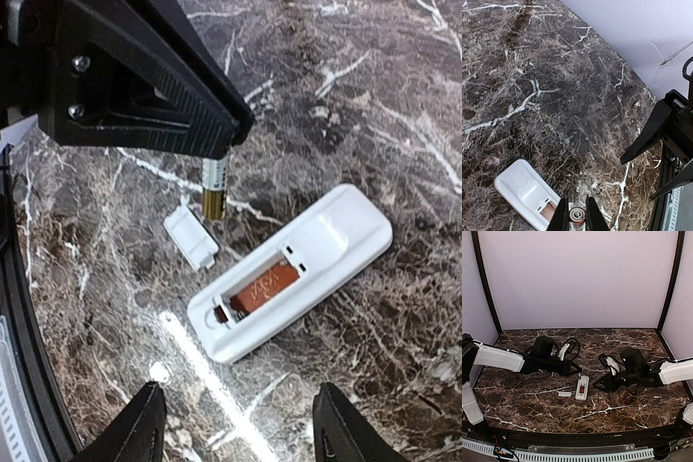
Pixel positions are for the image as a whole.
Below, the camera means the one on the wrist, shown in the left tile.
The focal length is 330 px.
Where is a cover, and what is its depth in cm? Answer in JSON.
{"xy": [191, 238], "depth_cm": 24.5}
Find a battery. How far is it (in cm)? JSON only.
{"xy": [215, 188], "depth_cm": 12.6}
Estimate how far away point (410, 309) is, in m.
0.164
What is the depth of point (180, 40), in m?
0.108
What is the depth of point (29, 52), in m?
0.092
